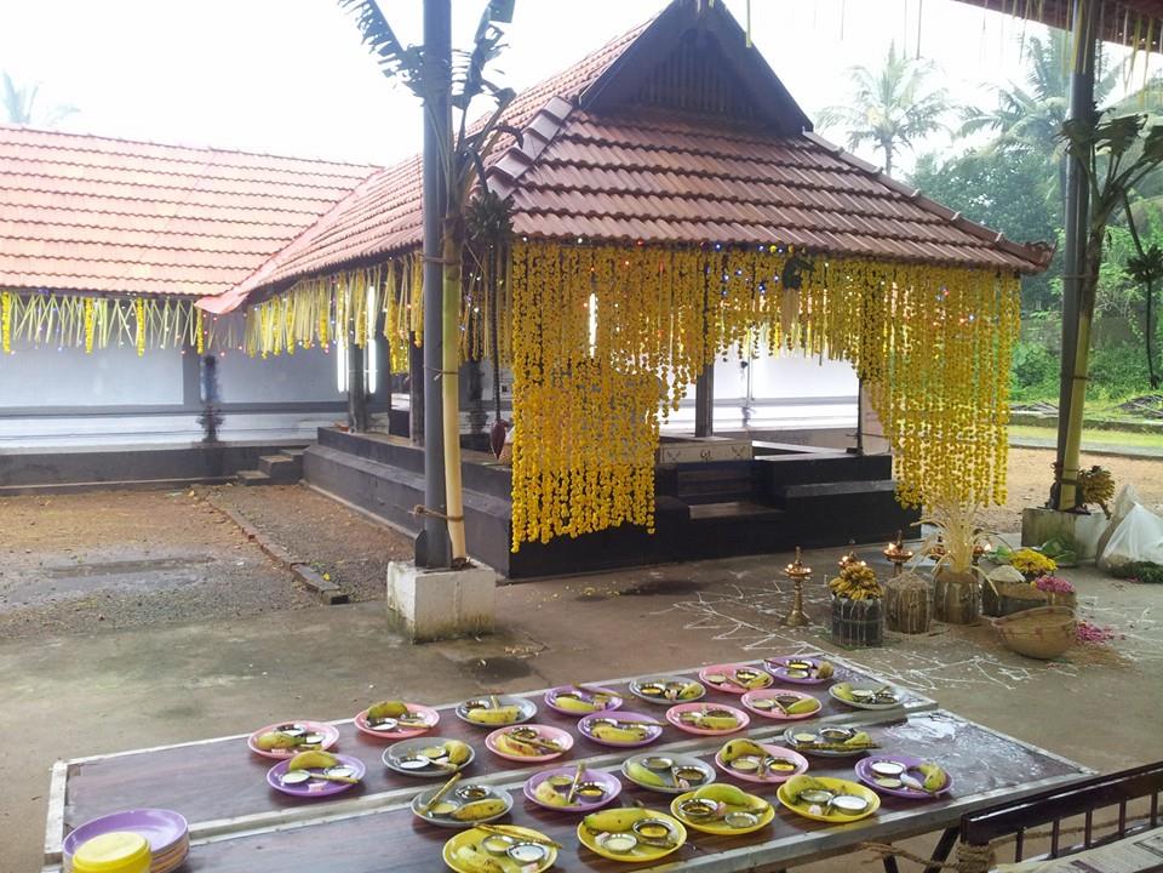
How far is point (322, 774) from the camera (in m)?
2.65
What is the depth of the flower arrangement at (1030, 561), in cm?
714.1
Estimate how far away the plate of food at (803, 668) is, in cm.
362.5
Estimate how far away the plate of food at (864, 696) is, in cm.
333.6
